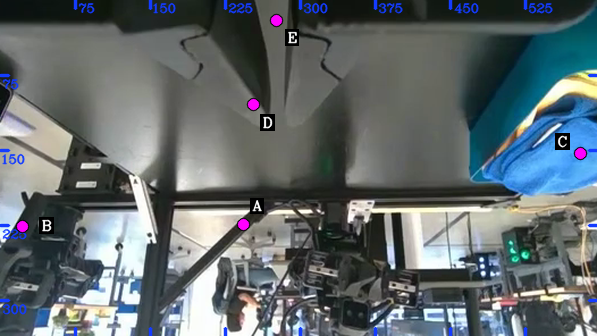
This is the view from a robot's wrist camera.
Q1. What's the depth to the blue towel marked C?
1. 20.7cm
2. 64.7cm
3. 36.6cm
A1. 3

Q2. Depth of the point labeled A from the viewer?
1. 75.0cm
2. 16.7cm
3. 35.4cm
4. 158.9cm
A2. 1

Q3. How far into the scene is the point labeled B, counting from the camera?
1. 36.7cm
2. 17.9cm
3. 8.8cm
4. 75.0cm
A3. 4

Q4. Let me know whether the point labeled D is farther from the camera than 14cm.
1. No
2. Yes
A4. 1

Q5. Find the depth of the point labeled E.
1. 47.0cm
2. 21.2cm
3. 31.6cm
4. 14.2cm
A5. 3

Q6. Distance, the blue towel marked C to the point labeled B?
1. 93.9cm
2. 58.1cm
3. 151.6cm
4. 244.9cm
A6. 1

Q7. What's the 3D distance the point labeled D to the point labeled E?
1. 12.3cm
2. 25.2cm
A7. 2

